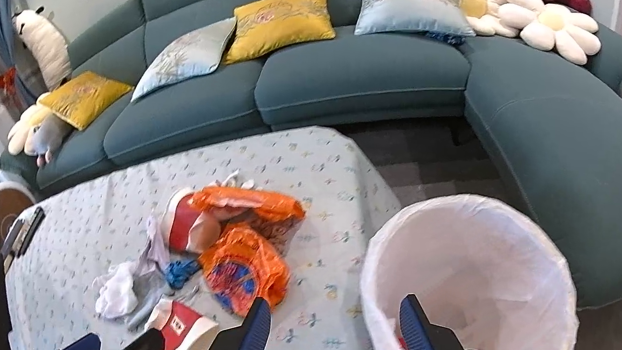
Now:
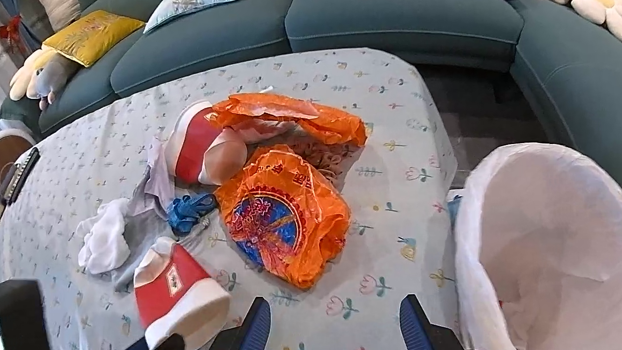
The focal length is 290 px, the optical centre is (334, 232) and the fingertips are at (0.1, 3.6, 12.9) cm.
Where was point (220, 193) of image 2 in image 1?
[202, 259]
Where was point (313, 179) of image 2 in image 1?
[263, 248]
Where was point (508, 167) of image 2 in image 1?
[412, 223]
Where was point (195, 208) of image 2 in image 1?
[185, 270]
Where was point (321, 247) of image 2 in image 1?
[270, 295]
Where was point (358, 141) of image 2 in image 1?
[298, 215]
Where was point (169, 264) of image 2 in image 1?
[171, 315]
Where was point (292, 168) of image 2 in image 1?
[249, 241]
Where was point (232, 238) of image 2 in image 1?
[212, 291]
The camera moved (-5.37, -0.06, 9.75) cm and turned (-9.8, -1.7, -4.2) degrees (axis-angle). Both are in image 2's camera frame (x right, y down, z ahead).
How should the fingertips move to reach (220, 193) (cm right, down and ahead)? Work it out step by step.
Match in image 1: (202, 259)
Lens distortion: small
With the camera's turn undone = (202, 259) rotated by (9.8, 1.7, 4.2) degrees = (212, 200)
Shift in x = 212 - 220 = -8 px, too small to triangulate
Depth ~ 25.4 cm
Right of the camera ~ -10.7 cm
Down from the camera ~ -3.6 cm
Offset = (right, down, depth) - fingertips = (-10.7, -3.6, 25.4) - (0.1, 3.6, 12.9) = (-10.8, -7.2, 12.5) cm
Would the fingertips close on that exact spot? no
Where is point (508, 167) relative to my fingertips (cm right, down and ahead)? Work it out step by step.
Match in image 1: (412, 223)
Lens distortion: too large to triangulate
Depth ~ 22.0 cm
Right of the camera ~ 15.5 cm
Down from the camera ~ -5.8 cm
Offset = (right, down, depth) - fingertips = (15.5, -5.8, 22.0) - (0.1, 3.6, 12.9) = (15.4, -9.4, 9.1) cm
Would the fingertips close on that exact spot? no
